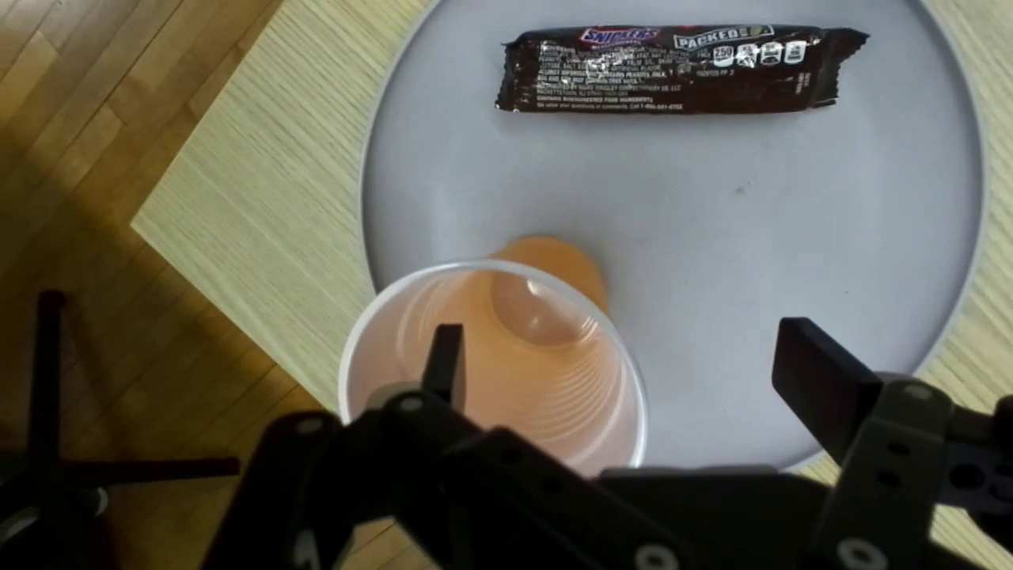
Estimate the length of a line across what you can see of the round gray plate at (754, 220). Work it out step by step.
Physical span ≈ 27.1 cm
Edges: (364, 233), (979, 233)
Span in the image = 979 − 364 = 615 px
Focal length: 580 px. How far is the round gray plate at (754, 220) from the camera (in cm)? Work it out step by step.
Distance from the camera = focal length × physical span ÷ span in the image = 580 × 27.1 ÷ 615 = 25.6 cm
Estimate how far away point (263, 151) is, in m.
0.29
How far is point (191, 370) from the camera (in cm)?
135.9
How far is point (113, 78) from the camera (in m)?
1.22
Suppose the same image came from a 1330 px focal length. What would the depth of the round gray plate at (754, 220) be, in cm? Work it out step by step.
Distance from the camera = focal length × physical span ÷ span in the image = 1330 × 27.1 ÷ 615 = 58.6 cm
